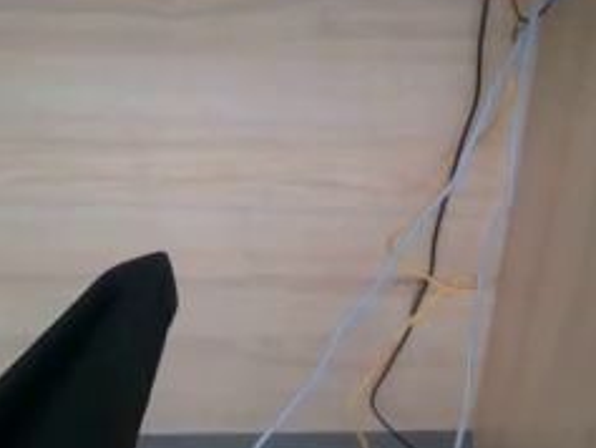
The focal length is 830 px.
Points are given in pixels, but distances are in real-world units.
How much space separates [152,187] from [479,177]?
14.51 inches

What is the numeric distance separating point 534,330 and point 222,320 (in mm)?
461

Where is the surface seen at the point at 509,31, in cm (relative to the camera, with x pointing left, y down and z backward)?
(-20.3, -18.3, -79.5)

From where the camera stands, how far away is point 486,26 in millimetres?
800

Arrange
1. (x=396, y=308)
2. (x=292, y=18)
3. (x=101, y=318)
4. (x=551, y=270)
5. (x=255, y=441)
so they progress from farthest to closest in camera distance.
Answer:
(x=255, y=441) > (x=396, y=308) > (x=292, y=18) > (x=551, y=270) > (x=101, y=318)

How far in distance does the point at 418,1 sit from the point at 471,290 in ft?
1.266

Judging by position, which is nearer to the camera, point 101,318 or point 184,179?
point 101,318

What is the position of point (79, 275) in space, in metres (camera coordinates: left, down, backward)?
(0.269, 0.069, -1.092)

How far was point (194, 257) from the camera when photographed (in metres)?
1.049

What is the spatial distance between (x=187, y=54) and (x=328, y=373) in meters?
0.501

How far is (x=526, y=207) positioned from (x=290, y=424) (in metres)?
0.572

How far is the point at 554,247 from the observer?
72.1 centimetres

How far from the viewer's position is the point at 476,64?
834 mm

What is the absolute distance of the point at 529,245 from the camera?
32.15 inches

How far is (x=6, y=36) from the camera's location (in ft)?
2.875

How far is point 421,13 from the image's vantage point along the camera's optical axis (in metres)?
0.811

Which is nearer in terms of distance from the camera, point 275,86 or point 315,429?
point 275,86

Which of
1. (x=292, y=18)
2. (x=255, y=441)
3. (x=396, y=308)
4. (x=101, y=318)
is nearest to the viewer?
(x=101, y=318)

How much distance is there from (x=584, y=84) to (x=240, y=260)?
1.735ft

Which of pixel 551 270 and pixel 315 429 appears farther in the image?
pixel 315 429

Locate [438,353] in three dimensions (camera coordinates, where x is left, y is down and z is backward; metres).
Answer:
(-0.193, 0.180, -1.115)

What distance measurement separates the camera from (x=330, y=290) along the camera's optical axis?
106.1 centimetres

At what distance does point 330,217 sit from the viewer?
38.73 inches
